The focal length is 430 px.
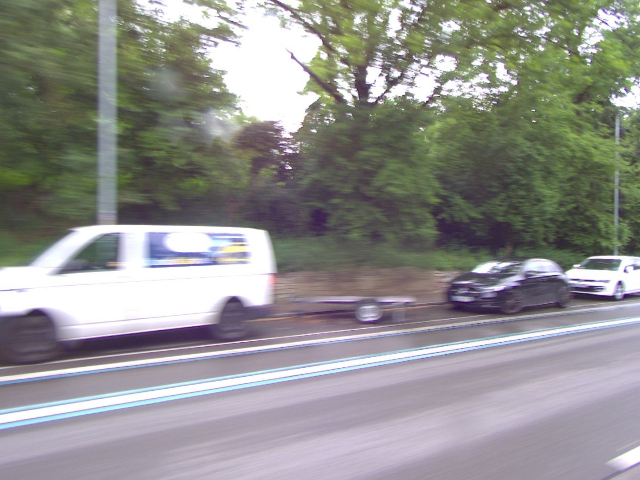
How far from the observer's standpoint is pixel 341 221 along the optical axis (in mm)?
15059

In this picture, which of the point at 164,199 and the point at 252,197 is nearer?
the point at 164,199

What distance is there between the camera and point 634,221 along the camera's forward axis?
24.0 metres

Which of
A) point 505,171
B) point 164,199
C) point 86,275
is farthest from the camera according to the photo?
point 505,171

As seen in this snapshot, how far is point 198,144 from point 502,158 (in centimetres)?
1234

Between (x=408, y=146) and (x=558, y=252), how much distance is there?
11.4 m

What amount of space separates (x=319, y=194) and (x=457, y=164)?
30.1 ft

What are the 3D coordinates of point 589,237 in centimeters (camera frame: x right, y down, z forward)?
(1324, -11, 2210)

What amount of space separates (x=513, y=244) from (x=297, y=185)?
12.5 meters

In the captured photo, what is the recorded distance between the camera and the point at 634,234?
24853 mm

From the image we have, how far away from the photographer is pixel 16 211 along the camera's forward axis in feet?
37.7

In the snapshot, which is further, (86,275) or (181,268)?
(181,268)

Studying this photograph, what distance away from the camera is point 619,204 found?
23.7m

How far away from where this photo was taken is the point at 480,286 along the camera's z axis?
11.4 m

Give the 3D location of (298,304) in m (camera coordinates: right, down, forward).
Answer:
(-0.52, 1.47, 10.40)

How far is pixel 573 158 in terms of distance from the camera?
23.2 meters

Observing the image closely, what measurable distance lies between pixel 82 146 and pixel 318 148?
25.2ft

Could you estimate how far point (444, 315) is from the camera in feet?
33.2

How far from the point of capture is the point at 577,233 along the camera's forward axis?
877 inches

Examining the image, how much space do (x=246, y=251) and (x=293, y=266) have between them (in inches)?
208

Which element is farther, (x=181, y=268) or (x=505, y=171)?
(x=505, y=171)

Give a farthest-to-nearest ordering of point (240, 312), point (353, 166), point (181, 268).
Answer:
1. point (353, 166)
2. point (240, 312)
3. point (181, 268)

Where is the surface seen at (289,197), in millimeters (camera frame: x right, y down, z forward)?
(-1052, -1372, 14512)
